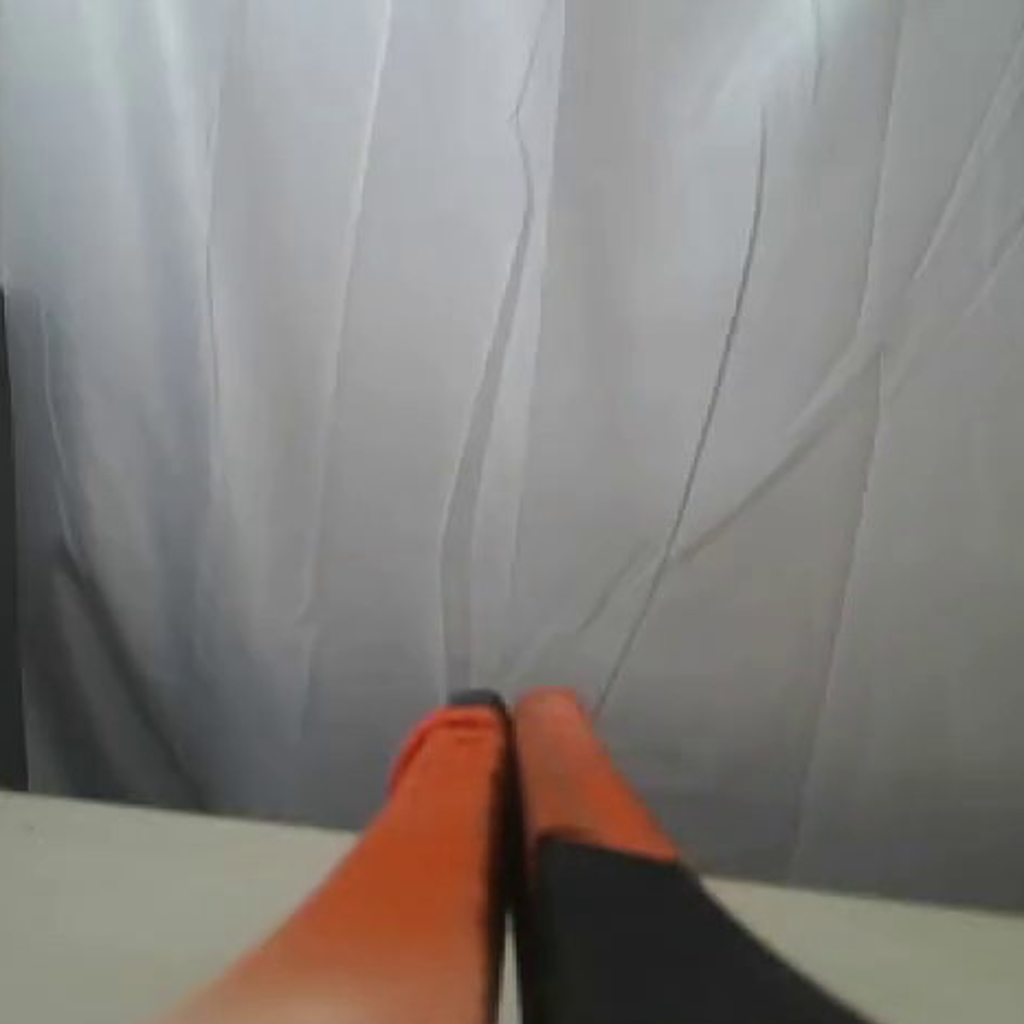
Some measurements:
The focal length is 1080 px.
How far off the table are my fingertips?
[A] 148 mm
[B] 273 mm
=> B
